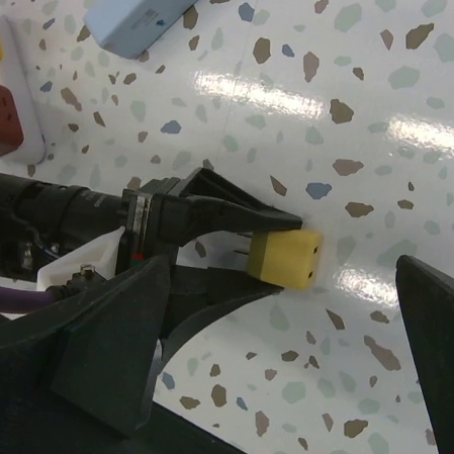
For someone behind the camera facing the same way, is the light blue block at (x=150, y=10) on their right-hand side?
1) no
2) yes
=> 1)
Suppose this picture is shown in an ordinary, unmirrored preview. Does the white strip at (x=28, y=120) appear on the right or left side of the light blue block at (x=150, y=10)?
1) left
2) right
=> 1)
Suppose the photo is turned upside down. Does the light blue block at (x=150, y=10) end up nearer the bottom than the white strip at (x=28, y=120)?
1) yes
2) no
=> 1)
